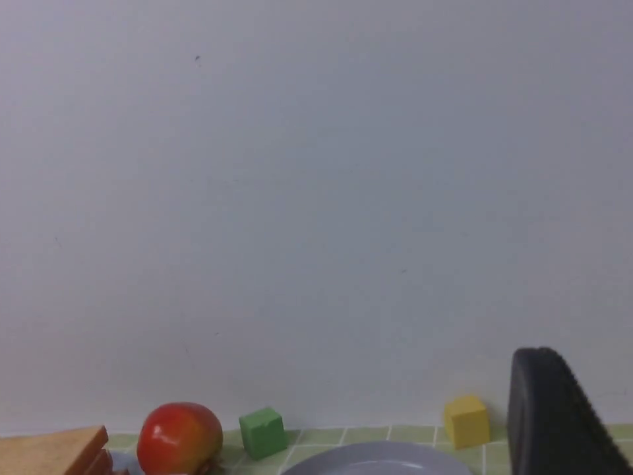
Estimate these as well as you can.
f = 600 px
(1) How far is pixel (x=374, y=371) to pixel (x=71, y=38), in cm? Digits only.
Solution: 45.3
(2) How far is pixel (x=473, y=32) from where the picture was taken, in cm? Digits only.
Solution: 51.7
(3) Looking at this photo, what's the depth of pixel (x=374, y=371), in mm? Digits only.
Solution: 613
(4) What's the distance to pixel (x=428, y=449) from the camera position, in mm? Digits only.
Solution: 530
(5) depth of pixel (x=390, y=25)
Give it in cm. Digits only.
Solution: 53.5
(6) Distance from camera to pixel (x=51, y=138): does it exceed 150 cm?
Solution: No
